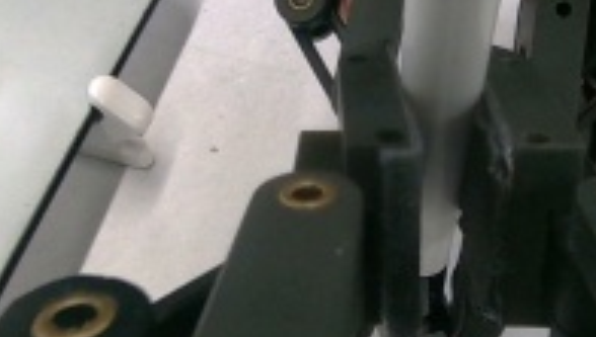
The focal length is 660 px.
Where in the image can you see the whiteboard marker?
(448, 25)

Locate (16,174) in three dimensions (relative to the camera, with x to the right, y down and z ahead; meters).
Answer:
(-0.079, 0.002, 0.200)

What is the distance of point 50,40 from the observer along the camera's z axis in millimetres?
221

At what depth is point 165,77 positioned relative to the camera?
0.921 feet

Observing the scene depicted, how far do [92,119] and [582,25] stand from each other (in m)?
0.16

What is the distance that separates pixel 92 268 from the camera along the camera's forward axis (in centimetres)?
22.6

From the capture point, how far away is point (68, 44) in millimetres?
225

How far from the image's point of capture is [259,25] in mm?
307

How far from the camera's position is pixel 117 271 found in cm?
22.7

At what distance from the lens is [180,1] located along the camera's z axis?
1.014ft

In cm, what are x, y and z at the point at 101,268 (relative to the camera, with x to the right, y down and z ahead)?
(-6.3, 3.3, 22.7)

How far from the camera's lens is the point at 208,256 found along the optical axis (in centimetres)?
23.5

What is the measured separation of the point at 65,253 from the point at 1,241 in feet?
0.13

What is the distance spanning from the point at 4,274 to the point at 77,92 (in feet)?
0.21
